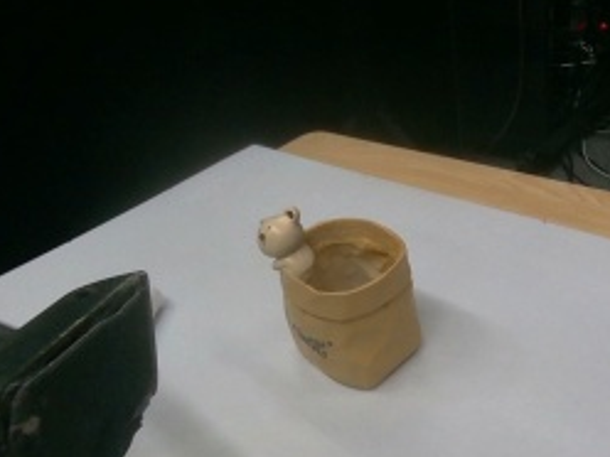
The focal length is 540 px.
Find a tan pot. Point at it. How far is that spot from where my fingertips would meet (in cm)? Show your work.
Where the fingertips would meet: at (393, 296), depth ~ 11.2 cm
Tan pot: at (348, 303), depth ~ 28.0 cm
Forward = object depth - fingertip depth = 28.0 - 11.2 = 16.8 cm
Right of the fingertips ~ -1.0 cm
Down from the fingertips ~ 1.4 cm
Total distance = sqrt(forward**2 + right**2 + down**2) = sqrt(16.8**2 + (-1.0)**2 + 1.4**2) = 16.9 cm
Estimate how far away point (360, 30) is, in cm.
158.4
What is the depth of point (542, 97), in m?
1.544
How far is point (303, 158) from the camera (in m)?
0.619
